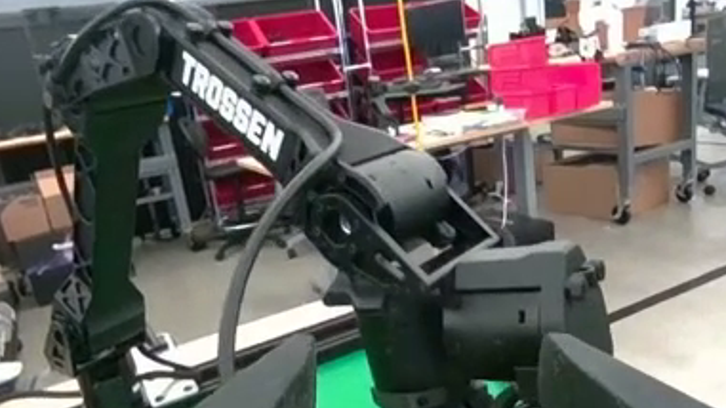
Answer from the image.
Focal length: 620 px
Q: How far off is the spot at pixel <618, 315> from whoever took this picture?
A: 2.43 meters
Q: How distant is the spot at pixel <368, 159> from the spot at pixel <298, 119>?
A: 0.05 meters
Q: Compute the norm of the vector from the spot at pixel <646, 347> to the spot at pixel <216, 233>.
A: 2.60 meters
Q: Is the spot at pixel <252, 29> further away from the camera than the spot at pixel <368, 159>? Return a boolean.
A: true
